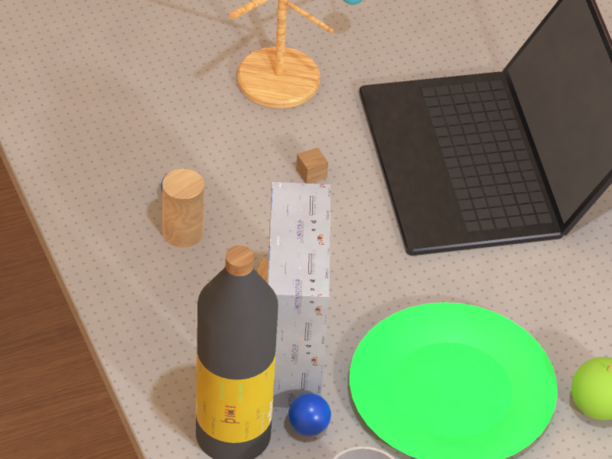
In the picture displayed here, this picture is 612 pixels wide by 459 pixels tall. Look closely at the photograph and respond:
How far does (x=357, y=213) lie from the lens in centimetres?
282.0

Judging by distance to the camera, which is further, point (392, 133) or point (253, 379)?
point (392, 133)

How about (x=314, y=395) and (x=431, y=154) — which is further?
(x=431, y=154)

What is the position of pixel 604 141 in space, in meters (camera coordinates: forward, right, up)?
(2.760, 0.374, 0.111)

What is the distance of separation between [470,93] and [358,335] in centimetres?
44.5

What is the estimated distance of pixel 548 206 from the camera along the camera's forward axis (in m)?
2.826

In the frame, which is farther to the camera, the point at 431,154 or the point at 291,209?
the point at 431,154

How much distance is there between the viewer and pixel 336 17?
307.0cm

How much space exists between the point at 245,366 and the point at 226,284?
0.108 m

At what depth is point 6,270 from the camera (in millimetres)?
3533

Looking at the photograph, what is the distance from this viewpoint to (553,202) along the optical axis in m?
2.827

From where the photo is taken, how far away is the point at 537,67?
292.4cm

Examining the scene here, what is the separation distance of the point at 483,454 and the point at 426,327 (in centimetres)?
20.1

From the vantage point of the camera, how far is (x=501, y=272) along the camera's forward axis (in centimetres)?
276.3

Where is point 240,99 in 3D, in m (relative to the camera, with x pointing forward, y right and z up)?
(2.951, -0.087, 0.174)

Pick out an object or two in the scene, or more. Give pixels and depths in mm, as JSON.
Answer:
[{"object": "laptop", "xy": [501, 141], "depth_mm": 2903}, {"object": "block", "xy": [312, 166], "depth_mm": 2831}]

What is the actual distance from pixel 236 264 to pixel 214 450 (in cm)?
29.7

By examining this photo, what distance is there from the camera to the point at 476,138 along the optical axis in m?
2.902
